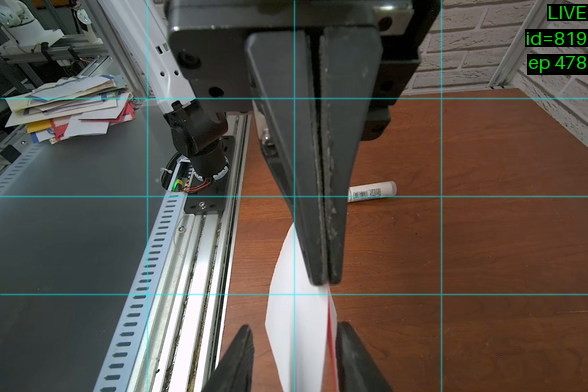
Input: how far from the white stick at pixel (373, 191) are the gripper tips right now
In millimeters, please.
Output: roughly 345 millimeters
